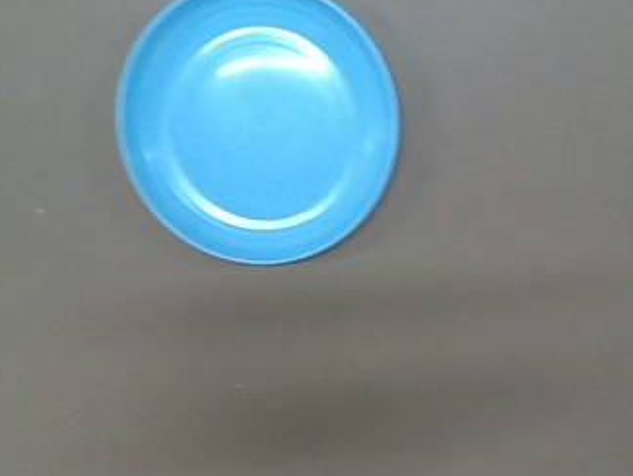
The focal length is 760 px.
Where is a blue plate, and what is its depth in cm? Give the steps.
Position in the image: (257, 102)
Edge pixels: (156, 18), (360, 223)
Apparent size = sqrt((360 - 156)^2 + (223 - 18)^2) = 289 px
True size: about 20.1 cm
Distance from the camera = focal length * true size / apparent size = 760 * 20.1 / 289 = 52.9 cm
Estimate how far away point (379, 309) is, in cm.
59.3
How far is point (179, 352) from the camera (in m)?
0.60
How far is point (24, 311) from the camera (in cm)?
58.7
